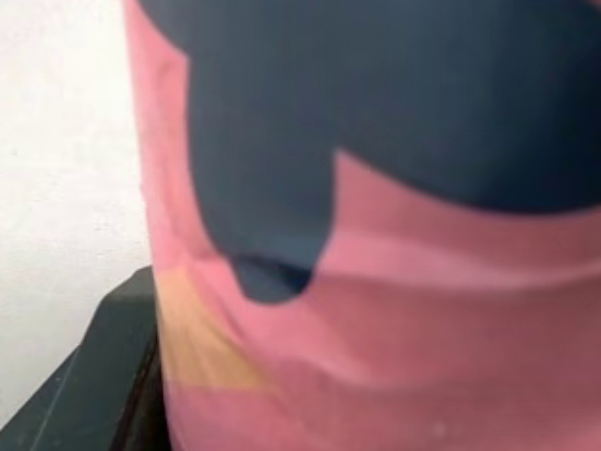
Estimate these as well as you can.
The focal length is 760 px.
Q: Say the depth of the point at (396, 0). A rough figure will do.
A: 5 cm
Q: Depth check: which is nearer the camera, the point at (459, 265) or the point at (83, 154)?
A: the point at (459, 265)
Q: whats closer to the camera the point at (16, 250) or the point at (473, 290)
A: the point at (473, 290)
Q: The point at (70, 160) is how far from the camera? A rough figure will do.
A: 12 cm
